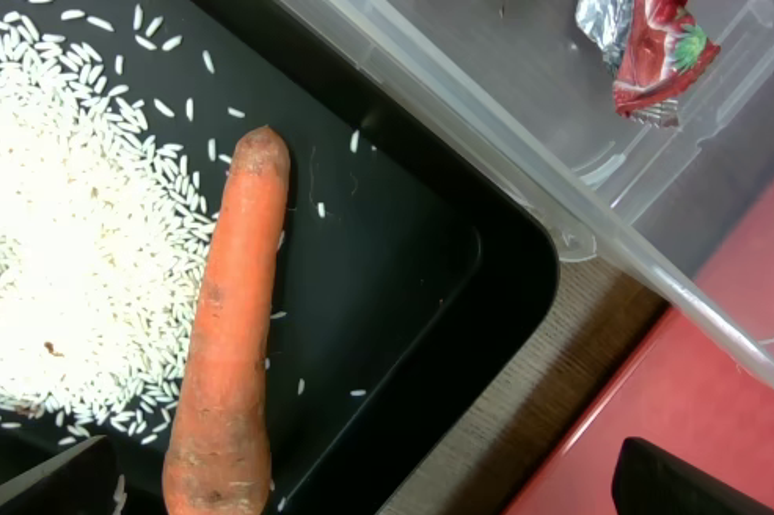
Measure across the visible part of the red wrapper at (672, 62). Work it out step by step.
Actual size ~ 2.4 cm
Opposite edges: (625, 51), (704, 71)
Size in pixels = sqrt((704 - 625)**2 + (71 - 51)**2) = 81 px
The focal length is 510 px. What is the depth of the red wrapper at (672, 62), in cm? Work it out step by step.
Distance = focal length * actual size / size in pixels = 510 * 2.4 / 81 = 15.1 cm
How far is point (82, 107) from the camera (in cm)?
15.7
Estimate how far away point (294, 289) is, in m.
0.19
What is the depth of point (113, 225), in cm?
16.9
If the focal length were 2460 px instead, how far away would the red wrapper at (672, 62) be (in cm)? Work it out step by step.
Distance = focal length * actual size / size in pixels = 2460 * 2.4 / 81 = 72.9 cm
